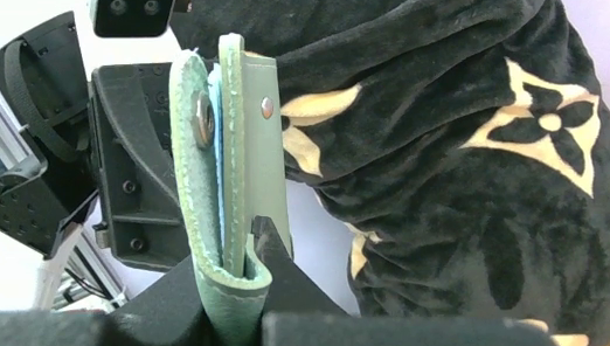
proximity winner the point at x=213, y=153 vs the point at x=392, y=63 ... The point at x=213, y=153.
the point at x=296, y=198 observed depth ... 72.8 cm.
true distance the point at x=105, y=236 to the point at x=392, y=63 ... 28.0 cm.
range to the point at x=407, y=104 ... 44.6 cm.
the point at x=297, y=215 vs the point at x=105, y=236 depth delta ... 48.3 cm.
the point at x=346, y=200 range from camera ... 54.2 cm.
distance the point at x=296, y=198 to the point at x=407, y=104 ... 31.5 cm.
